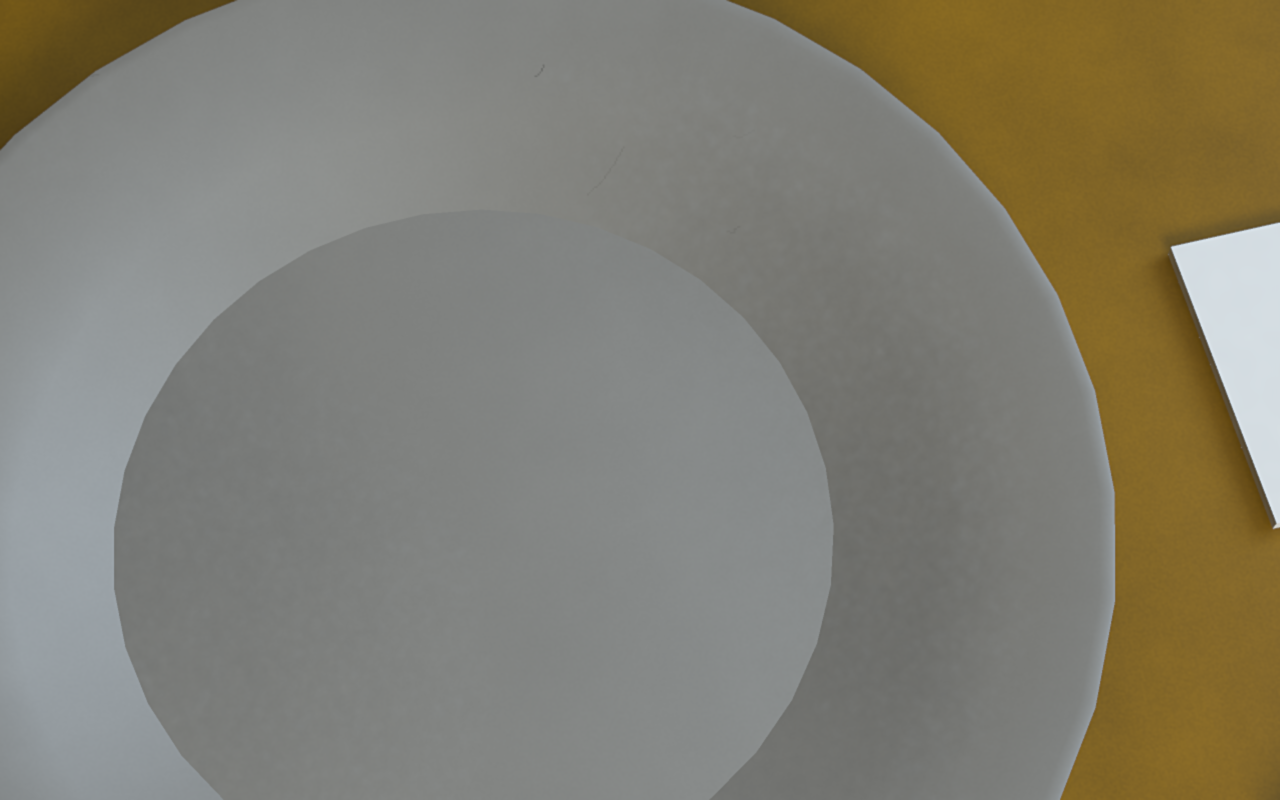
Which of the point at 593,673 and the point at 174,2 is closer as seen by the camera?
the point at 593,673

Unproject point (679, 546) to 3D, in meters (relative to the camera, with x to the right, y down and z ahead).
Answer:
(0.008, 0.030, 0.455)

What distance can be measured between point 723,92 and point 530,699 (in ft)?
0.451

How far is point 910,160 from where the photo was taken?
47.3cm

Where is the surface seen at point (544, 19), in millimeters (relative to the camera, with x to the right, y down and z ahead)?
(-21, -83, 489)

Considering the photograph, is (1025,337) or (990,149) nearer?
(1025,337)

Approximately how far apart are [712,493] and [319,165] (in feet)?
0.366

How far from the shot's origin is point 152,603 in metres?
0.449

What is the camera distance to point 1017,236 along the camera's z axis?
0.464 m

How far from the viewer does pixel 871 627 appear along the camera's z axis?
0.446 m

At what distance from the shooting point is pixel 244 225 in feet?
1.573

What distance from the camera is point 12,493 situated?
17.79 inches

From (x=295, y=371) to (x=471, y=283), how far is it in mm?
42

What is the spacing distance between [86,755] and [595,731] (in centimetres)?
9.8

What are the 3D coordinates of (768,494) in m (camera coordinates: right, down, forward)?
(0.026, 0.019, 0.460)

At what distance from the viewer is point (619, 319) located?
47.5 centimetres

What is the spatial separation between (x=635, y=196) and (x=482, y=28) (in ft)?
0.164

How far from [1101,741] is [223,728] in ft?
0.566

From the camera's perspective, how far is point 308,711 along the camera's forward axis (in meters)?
0.441

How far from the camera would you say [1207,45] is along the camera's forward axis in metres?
0.509
